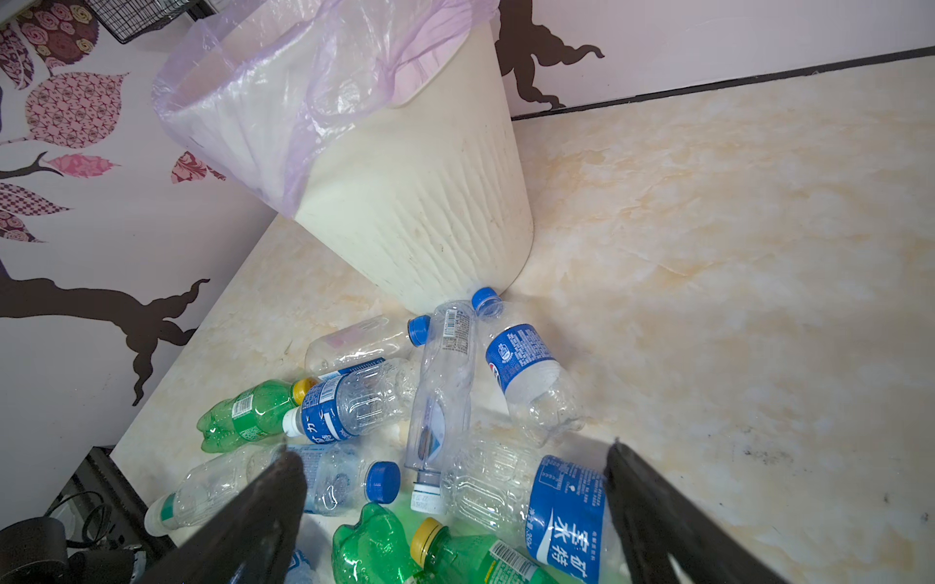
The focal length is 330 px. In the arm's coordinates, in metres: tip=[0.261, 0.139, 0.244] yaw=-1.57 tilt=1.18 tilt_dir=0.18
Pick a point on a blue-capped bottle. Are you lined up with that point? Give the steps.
Blue-capped bottle: at (537, 384)
Spot straight below the gripper: (553, 515)
Gap right in the picture ≈ 0.003 m
Gap up in the picture ≈ 0.083 m
Picture right, in the arm's axes = (cos(yaw), sin(yaw)) = (cos(-1.57), sin(-1.57)) = (0.001, -1.000)
Picture up, in the arm's axes = (-sin(yaw), cos(yaw)) = (1.000, 0.001)
Move = gap right · picture right + gap up · picture up = 0.003 · (0.001, -1.000) + 0.083 · (1.000, 0.001) = (0.083, -0.003) m
New position = tip + move = (0.261, 0.139) + (0.083, -0.003) = (0.344, 0.136) m
Length of the move = √(0.083² + (-0.003)²) = 0.083 m
Lined up (within 0.02 m)? 0.083 ≥ 0.02, so no
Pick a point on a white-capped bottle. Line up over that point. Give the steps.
White-capped bottle: at (365, 400)
Spot straight below the gripper: (553, 515)
Gap right in the picture ≈ -0.168 m
Gap up in the picture ≈ 0.097 m
Picture right, in the arm's axes = (cos(yaw), sin(yaw)) = (cos(-1.57), sin(-1.57)) = (0.001, -1.000)
Picture up, in the arm's axes = (-sin(yaw), cos(yaw)) = (1.000, 0.001)
Move = gap right · picture right + gap up · picture up = -0.168 · (0.001, -1.000) + 0.097 · (1.000, 0.001) = (0.097, 0.168) m
New position = tip + move = (0.261, 0.139) + (0.097, 0.168) = (0.358, 0.307) m
Length of the move = √(0.097² + 0.168²) = 0.194 m
Already lined up (within 0.02 m)? 0.194 ≥ 0.02, so no
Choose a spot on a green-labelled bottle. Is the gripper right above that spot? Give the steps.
Green-labelled bottle: at (245, 418)
Spot straight below the gripper: (553, 515)
Gap right in the picture ≈ -0.340 m
Gap up in the picture ≈ 0.102 m
Picture right, in the arm's axes = (cos(yaw), sin(yaw)) = (cos(-1.57), sin(-1.57)) = (0.001, -1.000)
Picture up, in the arm's axes = (-sin(yaw), cos(yaw)) = (1.000, 0.001)
Move = gap right · picture right + gap up · picture up = -0.340 · (0.001, -1.000) + 0.102 · (1.000, 0.001) = (0.102, 0.340) m
New position = tip + move = (0.261, 0.139) + (0.102, 0.340) = (0.363, 0.479) m
Length of the move = √(0.102² + 0.340²) = 0.355 m
Lined up (within 0.02 m)? 0.355 ≥ 0.02, so no
